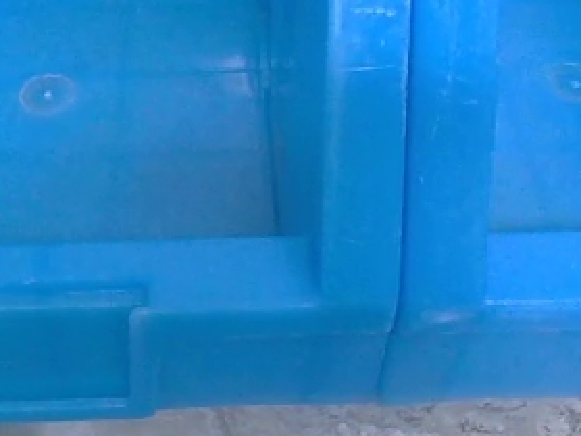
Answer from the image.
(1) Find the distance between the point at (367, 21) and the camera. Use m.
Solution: Approximately 0.113 meters
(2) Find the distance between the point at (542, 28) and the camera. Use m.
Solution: Approximately 0.264 meters
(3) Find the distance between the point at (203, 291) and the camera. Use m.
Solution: Approximately 0.127 meters
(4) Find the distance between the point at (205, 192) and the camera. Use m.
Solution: Approximately 0.213 meters
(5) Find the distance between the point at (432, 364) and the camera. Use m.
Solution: Approximately 0.142 meters
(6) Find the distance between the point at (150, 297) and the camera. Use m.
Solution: Approximately 0.126 meters
